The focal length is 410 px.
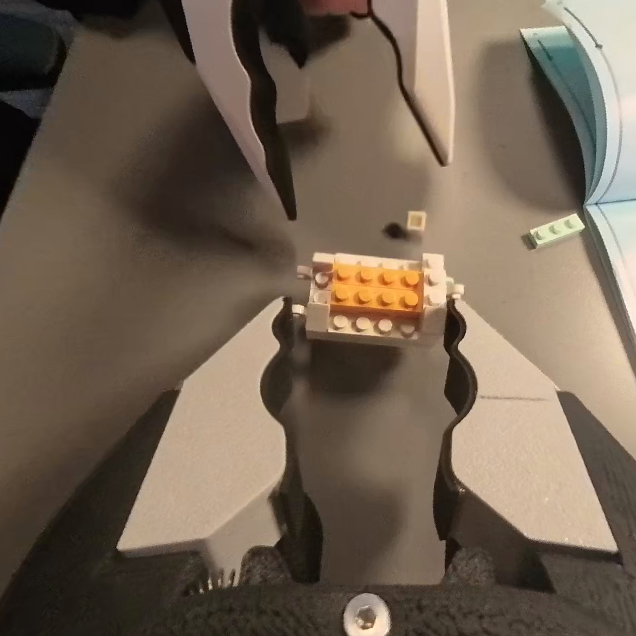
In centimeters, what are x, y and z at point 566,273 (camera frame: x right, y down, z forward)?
(11.0, -1.9, 16.5)

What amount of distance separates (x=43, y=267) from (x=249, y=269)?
9.0 cm

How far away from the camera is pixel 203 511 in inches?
2.70

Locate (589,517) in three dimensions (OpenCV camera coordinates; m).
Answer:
(0.044, 0.033, 0.059)

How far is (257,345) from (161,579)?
6.0 cm

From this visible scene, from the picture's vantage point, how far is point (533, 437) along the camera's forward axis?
0.242 feet

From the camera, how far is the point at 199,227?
197 millimetres

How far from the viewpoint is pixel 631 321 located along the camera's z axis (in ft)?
0.495

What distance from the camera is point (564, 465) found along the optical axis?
0.222ft

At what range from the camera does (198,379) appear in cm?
10.1

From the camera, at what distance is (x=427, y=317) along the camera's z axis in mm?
135

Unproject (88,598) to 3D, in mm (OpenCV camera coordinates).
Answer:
(-31, 39, 59)

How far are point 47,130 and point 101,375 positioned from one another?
0.139 m

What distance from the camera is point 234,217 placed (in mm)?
197

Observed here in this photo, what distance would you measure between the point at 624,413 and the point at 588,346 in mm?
29

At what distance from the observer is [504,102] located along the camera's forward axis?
0.674ft
